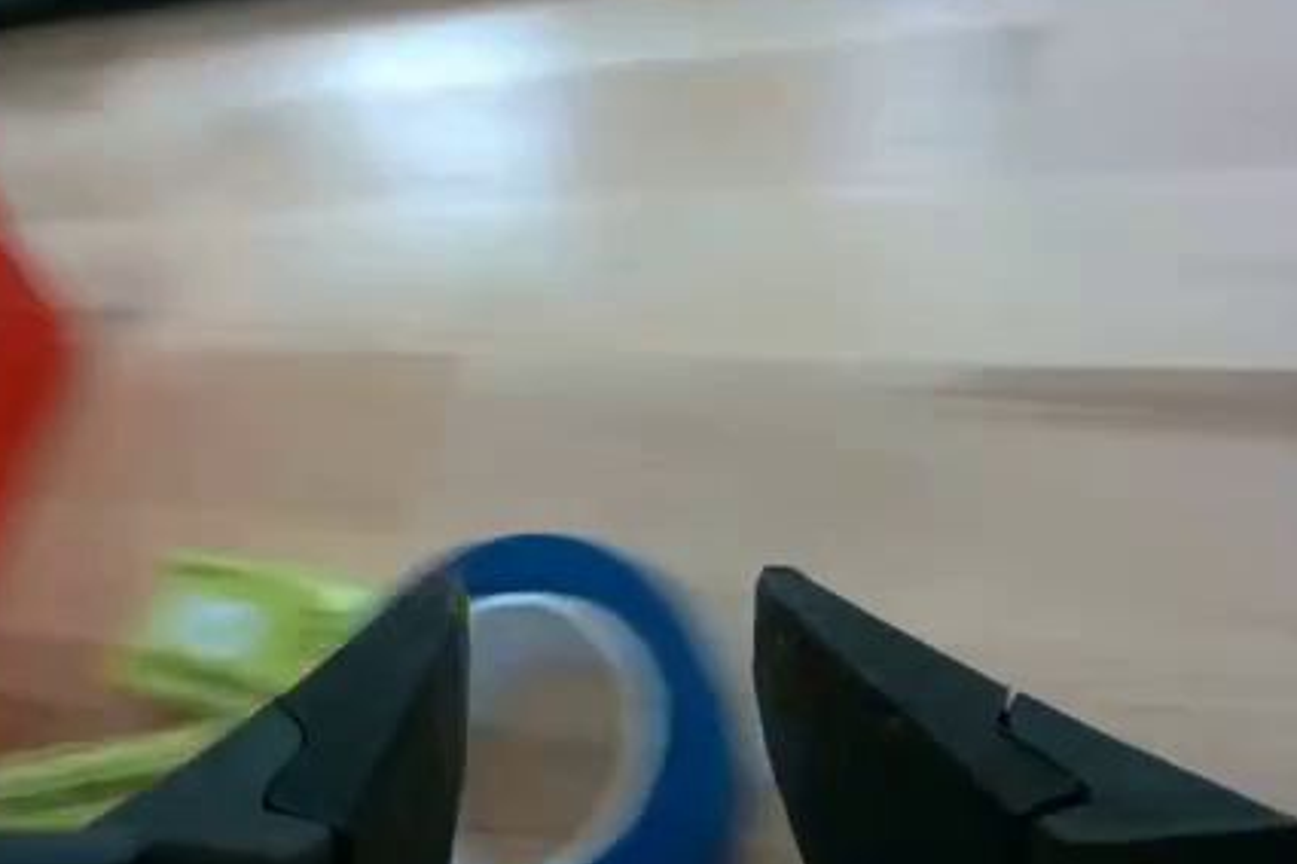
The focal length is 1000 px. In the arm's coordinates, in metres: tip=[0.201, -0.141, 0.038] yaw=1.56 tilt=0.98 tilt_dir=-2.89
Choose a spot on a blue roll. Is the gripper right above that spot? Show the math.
Blue roll: at (559, 752)
Where the gripper would land: (726, 744)
Gap right in the picture ≈ -0.028 m
Gap up in the picture ≈ 0.003 m
Picture right, in the arm's axes = (cos(yaw), sin(yaw)) = (cos(1.56), sin(1.56)) = (0.011, 1.000)
Picture up, in the arm's axes = (-sin(yaw), cos(yaw)) = (-1.000, 0.011)
Move = gap right × picture right + gap up × picture up = -0.028 × (0.011, 1.000) + 0.003 × (-1.000, 0.011) = (-0.003, -0.028) m
Goal = tip + move = (0.201, -0.141) + (-0.003, -0.028) = (0.198, -0.169) m
Distance to move = √((-0.003)² + (-0.028)²) = 0.028 m
Lined up (within 0.02 m)? 0.028 ≥ 0.02, so no
